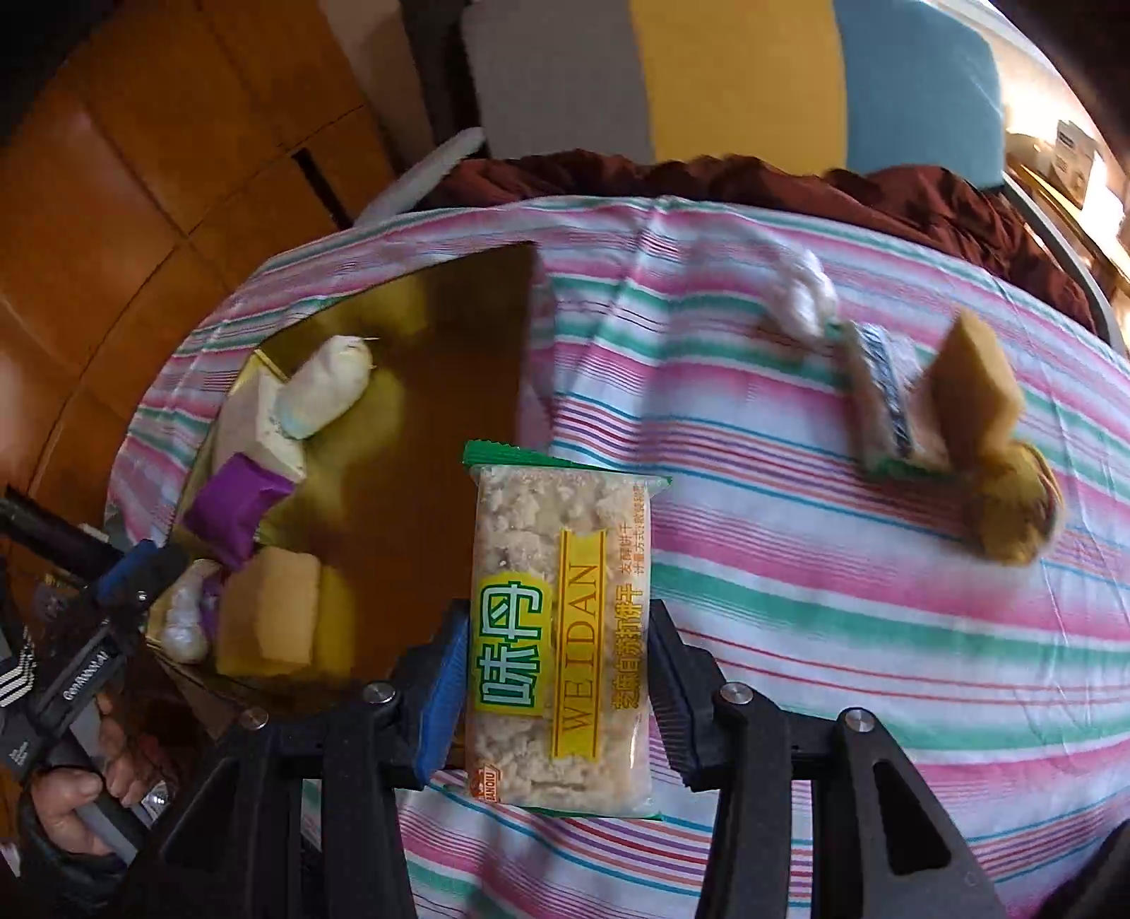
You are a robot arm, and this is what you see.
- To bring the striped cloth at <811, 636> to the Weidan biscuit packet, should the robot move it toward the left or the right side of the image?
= left
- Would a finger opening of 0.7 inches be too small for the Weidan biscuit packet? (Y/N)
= Y
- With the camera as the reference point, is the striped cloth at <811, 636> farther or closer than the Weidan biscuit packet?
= farther
